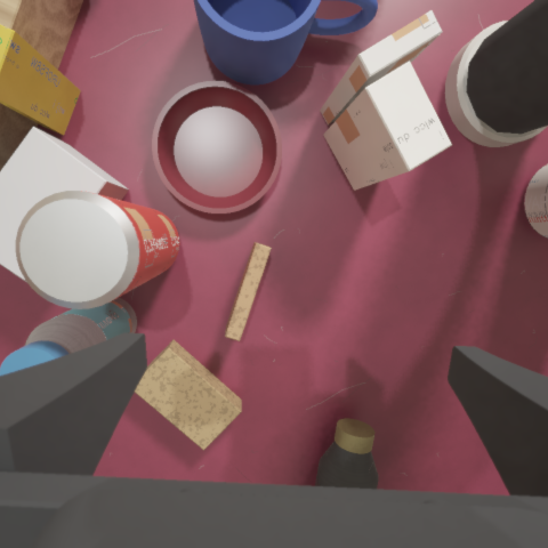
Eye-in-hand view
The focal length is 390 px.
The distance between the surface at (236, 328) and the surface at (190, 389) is 6.2 cm.
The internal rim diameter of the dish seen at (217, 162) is 8.6 cm.
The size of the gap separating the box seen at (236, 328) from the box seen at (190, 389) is 3.7 cm.
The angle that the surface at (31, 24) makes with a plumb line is 0°.
